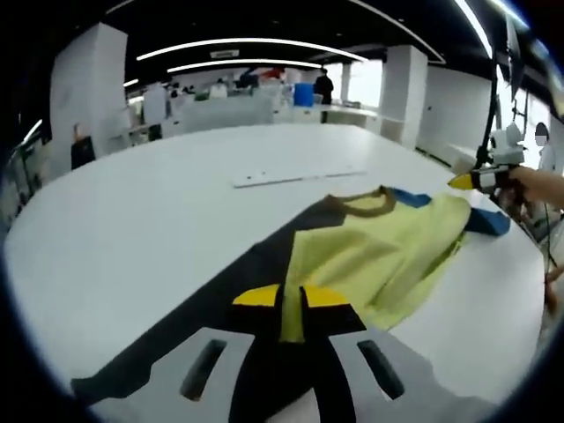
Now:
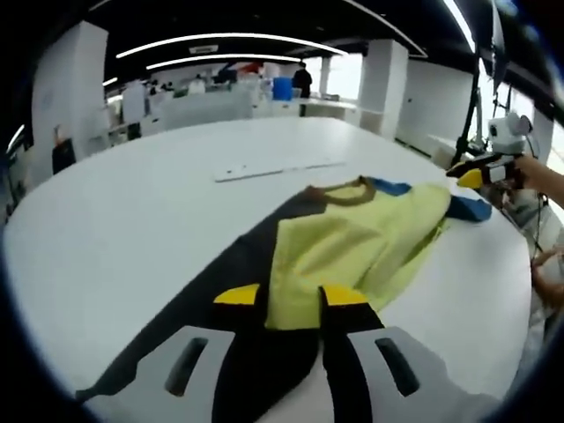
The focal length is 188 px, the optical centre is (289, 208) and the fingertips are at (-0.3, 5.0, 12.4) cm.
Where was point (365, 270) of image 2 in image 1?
[381, 286]
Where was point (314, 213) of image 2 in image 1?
[332, 225]
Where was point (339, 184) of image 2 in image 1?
[359, 194]
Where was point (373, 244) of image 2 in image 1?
[391, 259]
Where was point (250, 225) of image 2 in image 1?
[266, 233]
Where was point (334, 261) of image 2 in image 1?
[350, 275]
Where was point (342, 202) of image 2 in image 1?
[361, 213]
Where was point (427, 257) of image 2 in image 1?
[445, 273]
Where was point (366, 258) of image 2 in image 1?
[383, 273]
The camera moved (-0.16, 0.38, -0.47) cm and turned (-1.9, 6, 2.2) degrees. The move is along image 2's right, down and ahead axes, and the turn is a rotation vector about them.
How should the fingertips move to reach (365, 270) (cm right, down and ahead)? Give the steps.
Match in image 1: (381, 286)
Lens distortion: too large to triangulate
Depth: about 16.0 cm
Right of the camera: about 7.2 cm
Down from the camera: about 5.9 cm
From the fingertips = (right, down, depth) - fingertips = (7.2, 5.9, 16.0) - (-0.3, 5.0, 12.4) = (7.5, 0.9, 3.6) cm
Between the fingers? no
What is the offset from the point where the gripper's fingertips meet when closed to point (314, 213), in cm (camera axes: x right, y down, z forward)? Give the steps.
Match in image 1: (332, 225)
Lens distortion: small
Corrected for the turn = (332, 225) rotated by (1.9, -6, -2.2) degrees = (312, 217)
Parallax in y = 217 - 213 = 4 px, too small to triangulate
Depth: about 25.8 cm
Right of the camera = (x - centre x) * depth / focal length = (314 - 289) * 25.8 / 188 = 3.4 cm
Down from the camera = (y - centre y) * depth / focal length = (213 - 208) * 25.8 / 188 = 0.7 cm
From the fingertips = (right, down, depth) - fingertips = (3.4, 0.7, 25.8) - (-0.3, 5.0, 12.4) = (3.7, -4.3, 13.4) cm
Between the fingers? no
